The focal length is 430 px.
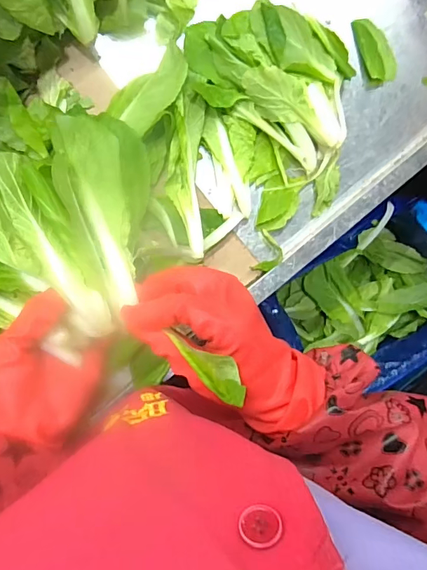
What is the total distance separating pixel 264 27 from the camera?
400 millimetres

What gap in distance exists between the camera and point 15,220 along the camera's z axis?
0.878 feet

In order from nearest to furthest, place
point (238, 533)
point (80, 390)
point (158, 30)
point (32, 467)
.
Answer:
1. point (238, 533)
2. point (32, 467)
3. point (80, 390)
4. point (158, 30)

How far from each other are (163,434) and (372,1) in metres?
0.47

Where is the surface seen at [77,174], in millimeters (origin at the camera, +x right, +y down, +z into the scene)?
(-109, -89, 331)

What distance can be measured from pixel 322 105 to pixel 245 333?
0.837 ft

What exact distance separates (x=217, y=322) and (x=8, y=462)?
0.16 meters

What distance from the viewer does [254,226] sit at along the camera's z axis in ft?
1.43

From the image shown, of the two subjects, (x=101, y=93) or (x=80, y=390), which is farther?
(x=101, y=93)

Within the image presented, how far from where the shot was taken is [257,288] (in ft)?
1.38

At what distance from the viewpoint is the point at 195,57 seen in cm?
39.5

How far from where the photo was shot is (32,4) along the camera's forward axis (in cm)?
31.2

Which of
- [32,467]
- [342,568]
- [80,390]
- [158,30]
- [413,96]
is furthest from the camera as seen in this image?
[413,96]

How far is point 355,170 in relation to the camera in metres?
0.45

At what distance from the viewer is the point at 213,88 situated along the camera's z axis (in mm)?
391

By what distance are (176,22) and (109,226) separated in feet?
0.75

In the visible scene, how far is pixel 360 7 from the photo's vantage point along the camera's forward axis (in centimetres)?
44.2

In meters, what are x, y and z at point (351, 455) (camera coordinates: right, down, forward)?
(0.093, 0.115, 0.304)

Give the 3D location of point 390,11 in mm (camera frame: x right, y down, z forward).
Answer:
(182, -282, 442)

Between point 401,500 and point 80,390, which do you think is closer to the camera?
point 401,500

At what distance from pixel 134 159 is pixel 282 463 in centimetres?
27.2

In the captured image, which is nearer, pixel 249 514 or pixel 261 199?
pixel 249 514
